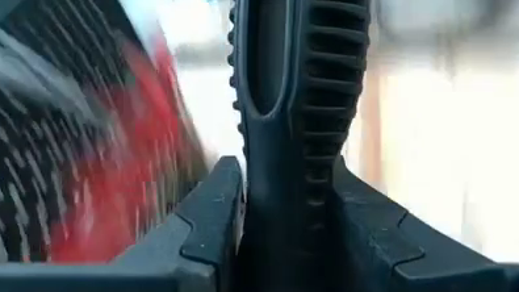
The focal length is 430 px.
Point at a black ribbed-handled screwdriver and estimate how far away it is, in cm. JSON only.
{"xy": [294, 63], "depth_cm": 7.9}
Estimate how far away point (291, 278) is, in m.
0.081
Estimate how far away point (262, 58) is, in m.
0.084
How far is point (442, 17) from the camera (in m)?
0.637
